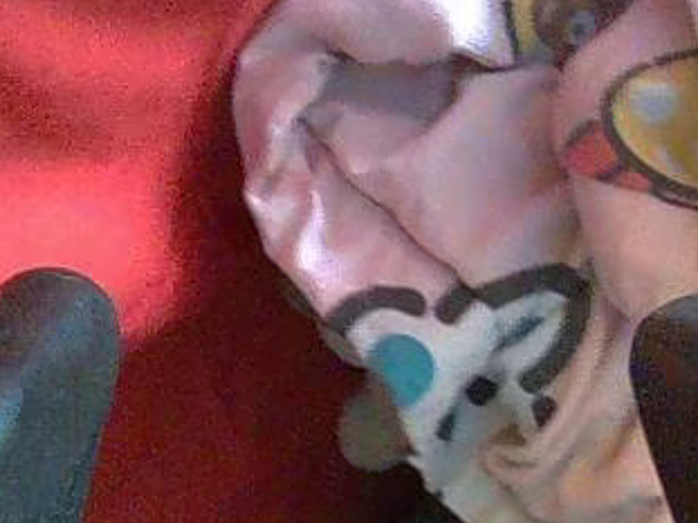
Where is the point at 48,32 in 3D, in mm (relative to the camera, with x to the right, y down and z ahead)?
(-64, -48, 190)

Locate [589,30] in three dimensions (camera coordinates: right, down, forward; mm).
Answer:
(89, -86, 343)

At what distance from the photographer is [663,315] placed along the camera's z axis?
100 mm

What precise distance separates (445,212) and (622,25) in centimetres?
8.5

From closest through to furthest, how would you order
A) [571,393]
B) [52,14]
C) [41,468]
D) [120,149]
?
1. [41,468]
2. [52,14]
3. [120,149]
4. [571,393]

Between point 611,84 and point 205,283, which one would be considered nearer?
point 611,84

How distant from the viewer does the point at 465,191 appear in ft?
1.050

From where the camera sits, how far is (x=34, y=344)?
80 mm

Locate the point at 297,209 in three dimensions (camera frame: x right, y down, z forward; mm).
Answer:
(-19, -18, 324)

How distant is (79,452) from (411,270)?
0.241 m

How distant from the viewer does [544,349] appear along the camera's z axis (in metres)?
0.328

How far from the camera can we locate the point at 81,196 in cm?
24.9

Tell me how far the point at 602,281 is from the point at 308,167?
0.364 ft

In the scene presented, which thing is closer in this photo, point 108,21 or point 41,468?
point 41,468

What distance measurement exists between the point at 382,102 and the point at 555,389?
0.400ft

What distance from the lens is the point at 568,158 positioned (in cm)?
30.1

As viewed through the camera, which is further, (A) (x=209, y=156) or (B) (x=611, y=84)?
(A) (x=209, y=156)

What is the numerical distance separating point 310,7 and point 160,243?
9.9cm

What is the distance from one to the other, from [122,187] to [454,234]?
4.54 inches

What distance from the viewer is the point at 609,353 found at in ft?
1.046

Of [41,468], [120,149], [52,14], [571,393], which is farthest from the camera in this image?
[571,393]

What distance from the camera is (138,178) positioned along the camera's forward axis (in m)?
0.283

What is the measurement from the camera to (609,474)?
31.1 cm
